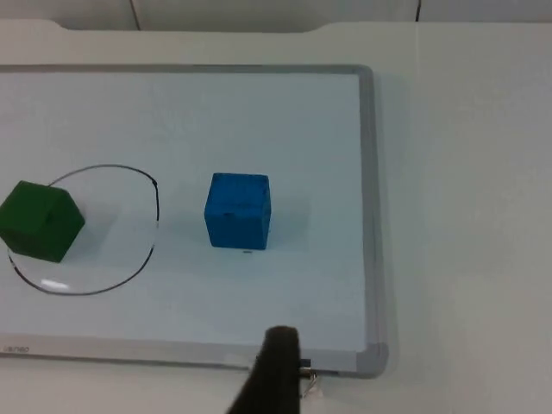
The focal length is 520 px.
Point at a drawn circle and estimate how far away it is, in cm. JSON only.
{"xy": [116, 196], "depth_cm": 52.3}
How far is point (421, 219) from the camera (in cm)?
48.6
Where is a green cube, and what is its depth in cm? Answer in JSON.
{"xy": [40, 217], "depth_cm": 44.7}
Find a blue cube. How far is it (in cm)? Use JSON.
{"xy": [238, 210], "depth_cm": 43.4}
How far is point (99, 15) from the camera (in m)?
0.762
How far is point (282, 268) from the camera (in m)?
0.456
